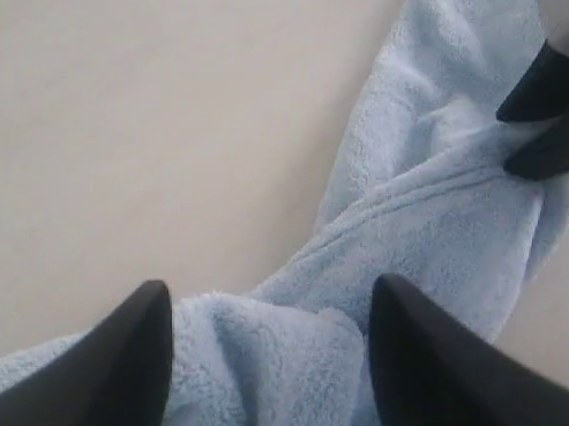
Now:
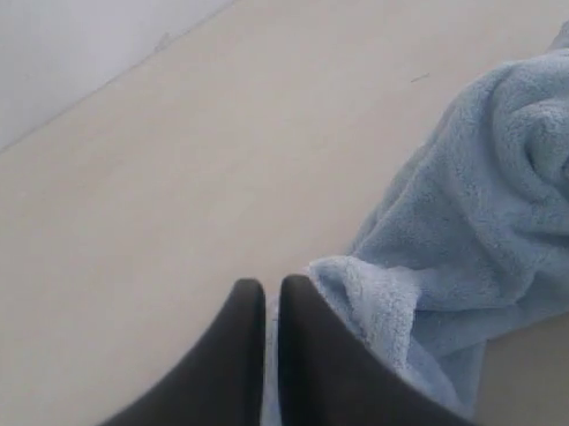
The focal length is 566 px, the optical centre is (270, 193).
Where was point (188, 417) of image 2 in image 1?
on the gripper
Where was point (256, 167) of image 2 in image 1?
[171, 54]
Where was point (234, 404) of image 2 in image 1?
on the gripper
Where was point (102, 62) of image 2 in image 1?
out of view
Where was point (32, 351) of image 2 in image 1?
out of view
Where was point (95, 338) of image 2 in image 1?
out of view
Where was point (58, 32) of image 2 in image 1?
out of view
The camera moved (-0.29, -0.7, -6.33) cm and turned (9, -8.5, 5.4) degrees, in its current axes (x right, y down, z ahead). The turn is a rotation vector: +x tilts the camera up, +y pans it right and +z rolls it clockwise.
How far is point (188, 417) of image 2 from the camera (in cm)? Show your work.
Same point in image 1: it moves with the camera, so can't triangulate
Depth ≈ 6.5 cm
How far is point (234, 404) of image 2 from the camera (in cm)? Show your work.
Same point in image 1: it moves with the camera, so can't triangulate
Depth ≈ 6.9 cm
